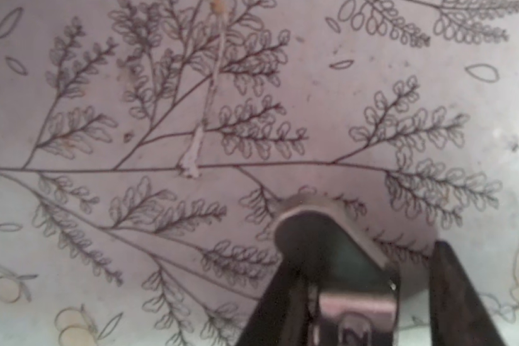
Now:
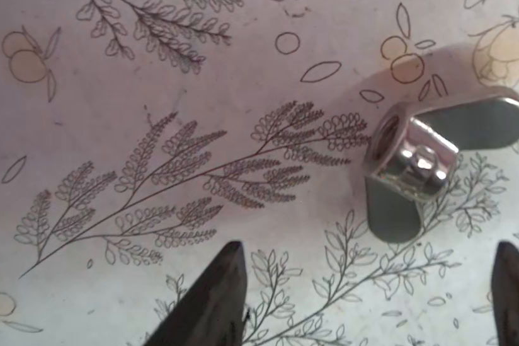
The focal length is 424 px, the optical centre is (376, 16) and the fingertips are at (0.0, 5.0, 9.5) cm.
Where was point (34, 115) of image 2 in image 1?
out of view
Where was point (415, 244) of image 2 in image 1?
out of view
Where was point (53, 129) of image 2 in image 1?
out of view
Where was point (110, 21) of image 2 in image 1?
[178, 316]
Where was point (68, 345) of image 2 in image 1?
out of view
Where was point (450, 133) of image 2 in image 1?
out of view
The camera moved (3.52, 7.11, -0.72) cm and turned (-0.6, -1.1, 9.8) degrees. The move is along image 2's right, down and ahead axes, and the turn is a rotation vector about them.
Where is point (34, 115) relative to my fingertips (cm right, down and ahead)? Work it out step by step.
Same point in image 1: out of view, so can't triangulate
Estimated depth ≈ 11.4 cm
Right of the camera ≈ -9.2 cm
Down from the camera ≈ 2.5 cm
From the fingertips = (right, down, depth) - fingertips = (-9.2, 2.5, 11.4) - (0.0, 5.0, 9.5) = (-9.2, -2.5, 1.9) cm
Would the fingertips close on that exact spot? no
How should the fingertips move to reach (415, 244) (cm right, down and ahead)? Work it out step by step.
Same point in image 1: out of view, so can't triangulate
Estimated depth ≈ 12.2 cm
Right of the camera ≈ 1.1 cm
Down from the camera ≈ 6.1 cm
From the fingertips = (right, down, depth) - fingertips = (1.1, 6.1, 12.2) - (0.0, 5.0, 9.5) = (1.1, 1.1, 2.7) cm
Would the fingertips close on that exact spot? no
